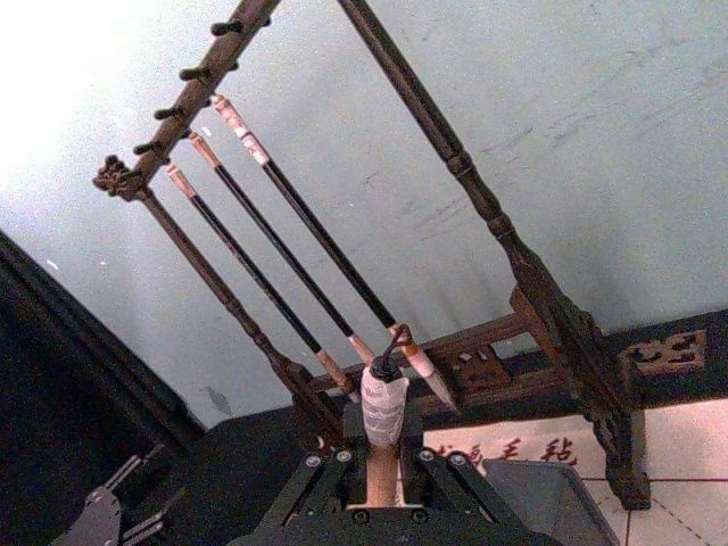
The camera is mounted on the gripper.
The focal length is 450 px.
<question>Let me know the depth of the spot at pixel (413, 445).
A) 0.25 m
B) 0.08 m
C) 0.42 m
D) 0.14 m</question>
<answer>D</answer>
<question>Tell me if the spot at pixel (332, 405) is nearer to the camera than 0.88 m.
A) No
B) Yes</question>
<answer>B</answer>
<question>Camera-to-spot at pixel (637, 29) range?
A) 0.05 m
B) 0.26 m
C) 0.12 m</question>
<answer>B</answer>
